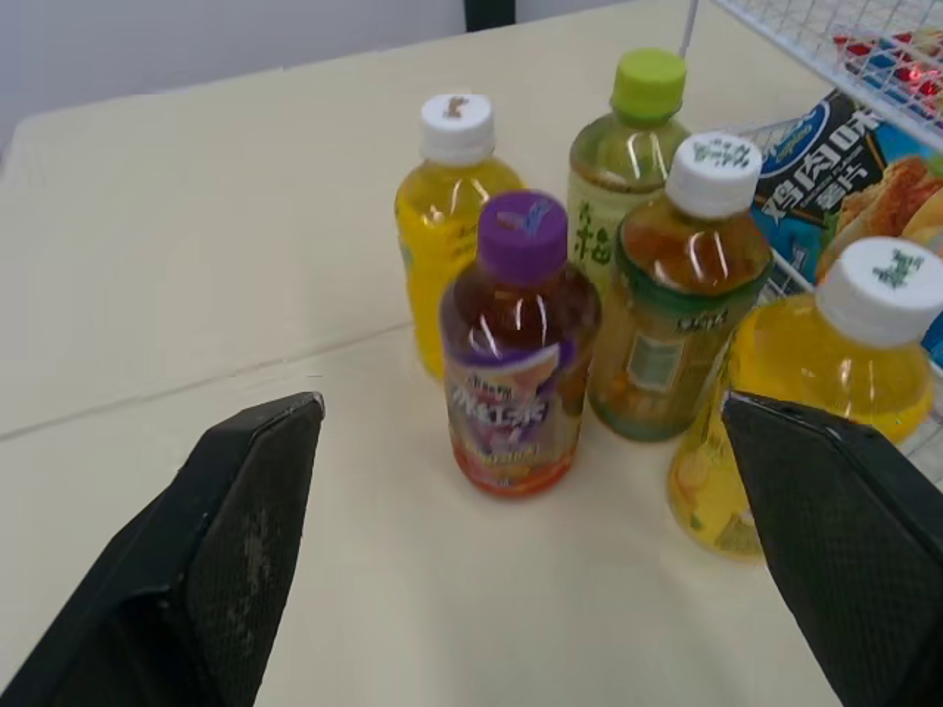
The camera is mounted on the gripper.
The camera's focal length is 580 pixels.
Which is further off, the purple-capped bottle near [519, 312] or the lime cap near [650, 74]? the lime cap
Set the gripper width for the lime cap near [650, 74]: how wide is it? 1.1 inches
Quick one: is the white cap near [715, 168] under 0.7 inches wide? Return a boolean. false
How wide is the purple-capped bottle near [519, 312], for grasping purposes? 2.2 inches
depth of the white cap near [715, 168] 7.7 inches
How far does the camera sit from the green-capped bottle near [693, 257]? 8.4 inches
